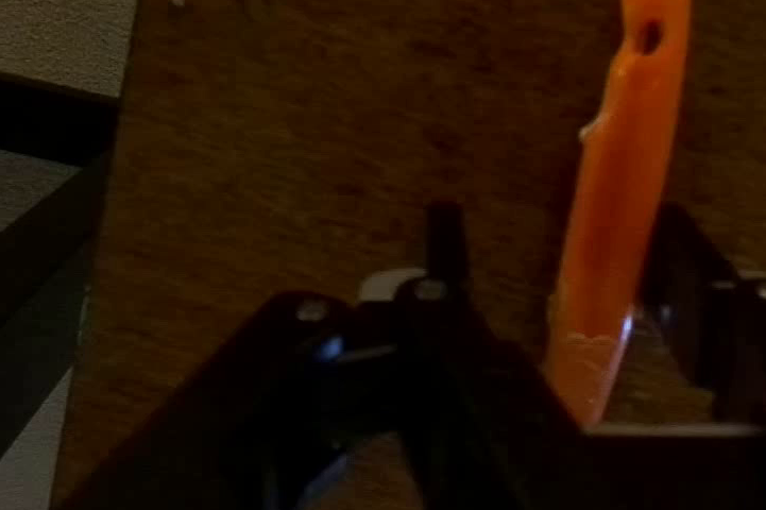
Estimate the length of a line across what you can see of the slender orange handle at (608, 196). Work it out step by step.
Physical span ≈ 1.7 cm
Endpoints: (575, 191), (658, 206)
Span in pixels = √((658 - 575)² + (206 - 191)²) = 84 px
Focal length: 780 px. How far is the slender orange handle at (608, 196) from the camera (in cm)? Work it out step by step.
Depth = focal length · physical span / span in pixels = 780 · 1.7 / 84 = 15.8 cm
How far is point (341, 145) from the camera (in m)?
0.167
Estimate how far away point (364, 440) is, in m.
0.122
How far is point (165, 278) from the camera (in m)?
0.177
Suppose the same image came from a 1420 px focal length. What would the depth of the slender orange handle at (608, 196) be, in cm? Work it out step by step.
Depth = focal length · physical span / span in pixels = 1420 · 1.7 / 84 = 28.7 cm
